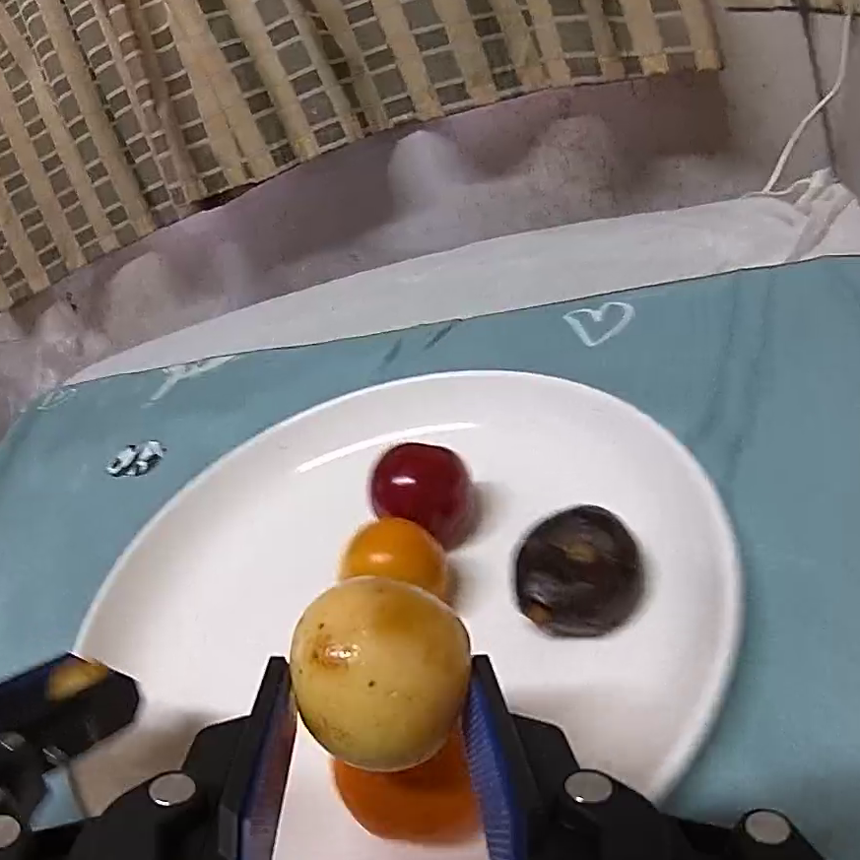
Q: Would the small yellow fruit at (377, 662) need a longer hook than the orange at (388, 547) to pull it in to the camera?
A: no
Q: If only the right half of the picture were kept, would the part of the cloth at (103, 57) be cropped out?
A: yes
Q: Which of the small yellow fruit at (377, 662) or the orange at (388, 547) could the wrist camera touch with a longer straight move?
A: the orange
